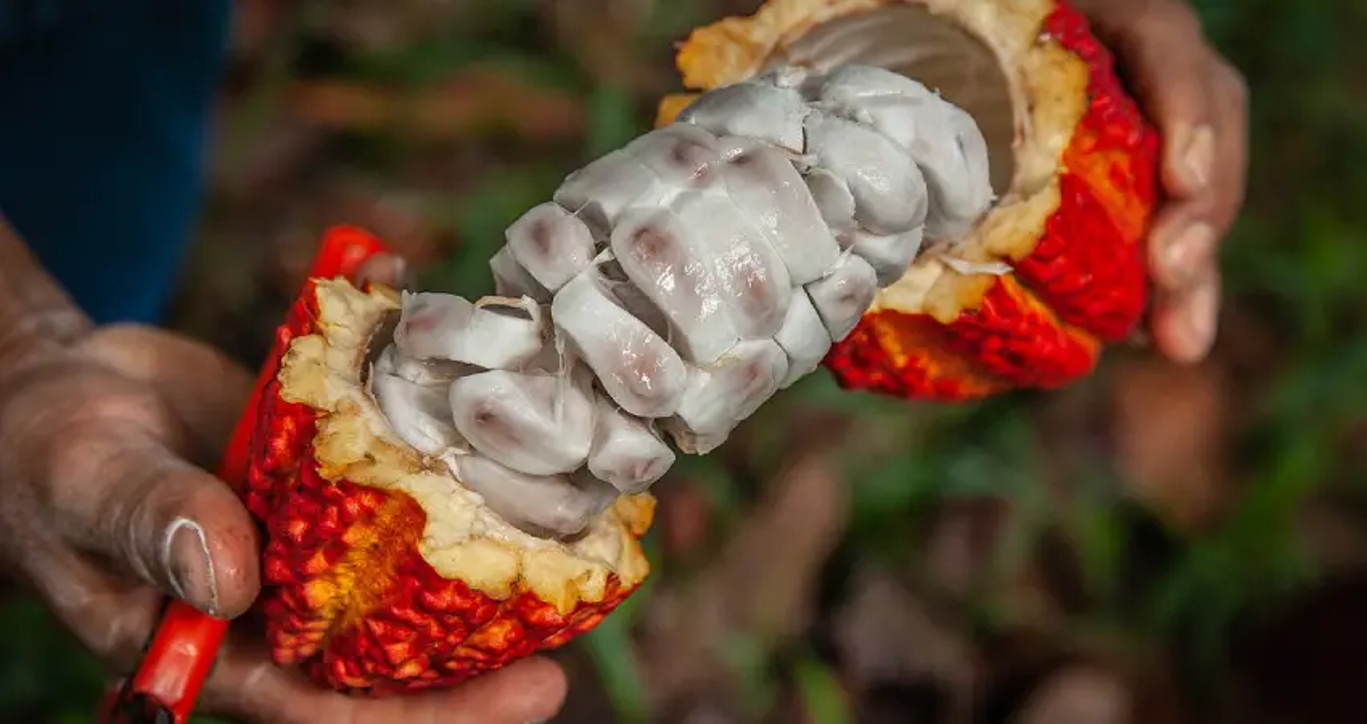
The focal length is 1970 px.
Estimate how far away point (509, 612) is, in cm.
39.8
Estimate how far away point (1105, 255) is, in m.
0.463
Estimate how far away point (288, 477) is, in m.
0.402
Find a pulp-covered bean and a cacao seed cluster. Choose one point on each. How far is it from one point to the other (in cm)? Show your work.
Pulp-covered bean: at (525, 419), depth ≈ 38.4 cm
Cacao seed cluster: at (679, 288), depth ≈ 38.0 cm
Offset in the image plane ≈ 3.9 cm
Depth offset = 38.4 - 38.0 = 0.4 cm
Distance = √(offset in the image plane² + depth offset²) = √(3.9² + 0.4²) = 3.9 cm
